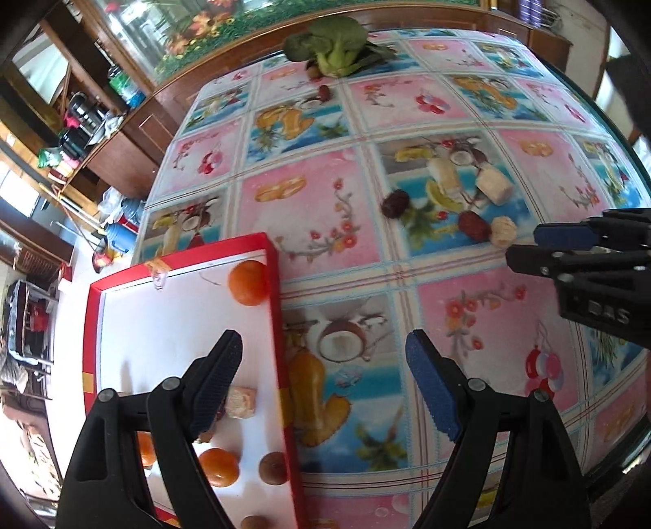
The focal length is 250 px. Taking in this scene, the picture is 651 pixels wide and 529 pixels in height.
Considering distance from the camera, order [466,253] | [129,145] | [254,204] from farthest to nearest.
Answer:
[129,145] > [254,204] > [466,253]

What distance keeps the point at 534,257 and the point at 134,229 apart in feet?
6.17

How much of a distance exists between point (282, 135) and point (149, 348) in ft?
0.91

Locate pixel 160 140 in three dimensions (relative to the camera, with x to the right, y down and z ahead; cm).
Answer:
(-89.8, -71.0, 103.7)

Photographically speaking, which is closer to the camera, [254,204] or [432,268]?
[432,268]

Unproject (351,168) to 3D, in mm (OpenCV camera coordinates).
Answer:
(27, -94, 220)

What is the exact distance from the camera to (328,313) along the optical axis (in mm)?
177

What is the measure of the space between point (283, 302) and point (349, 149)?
0.529 ft

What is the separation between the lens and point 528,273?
0.384ft

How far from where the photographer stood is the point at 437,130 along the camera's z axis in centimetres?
21.4

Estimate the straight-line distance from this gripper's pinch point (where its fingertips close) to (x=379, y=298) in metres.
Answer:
0.06

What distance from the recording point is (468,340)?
0.14m

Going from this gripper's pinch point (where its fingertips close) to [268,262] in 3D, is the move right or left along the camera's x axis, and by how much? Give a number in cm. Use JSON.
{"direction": "left", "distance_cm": 3.8}

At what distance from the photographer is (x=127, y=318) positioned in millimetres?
211

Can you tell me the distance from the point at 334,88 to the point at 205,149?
20.4 centimetres

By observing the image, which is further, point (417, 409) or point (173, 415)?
point (417, 409)

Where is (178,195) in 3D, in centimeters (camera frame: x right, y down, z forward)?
(-18.6, -9.4, 27.4)

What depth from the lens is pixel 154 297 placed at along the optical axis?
8.39 inches

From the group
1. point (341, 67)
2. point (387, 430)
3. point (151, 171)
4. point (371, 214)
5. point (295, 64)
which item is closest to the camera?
point (387, 430)

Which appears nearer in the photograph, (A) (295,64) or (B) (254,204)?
(B) (254,204)

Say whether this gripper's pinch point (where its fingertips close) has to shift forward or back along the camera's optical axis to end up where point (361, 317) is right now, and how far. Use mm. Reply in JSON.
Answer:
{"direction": "forward", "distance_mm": 39}

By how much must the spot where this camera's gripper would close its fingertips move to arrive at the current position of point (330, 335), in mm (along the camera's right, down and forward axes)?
(5, 12, 40)

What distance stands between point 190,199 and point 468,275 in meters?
0.30

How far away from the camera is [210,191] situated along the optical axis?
263mm

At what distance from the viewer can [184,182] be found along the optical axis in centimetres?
28.2

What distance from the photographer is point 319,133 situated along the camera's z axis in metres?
0.25

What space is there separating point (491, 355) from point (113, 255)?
7.518 ft
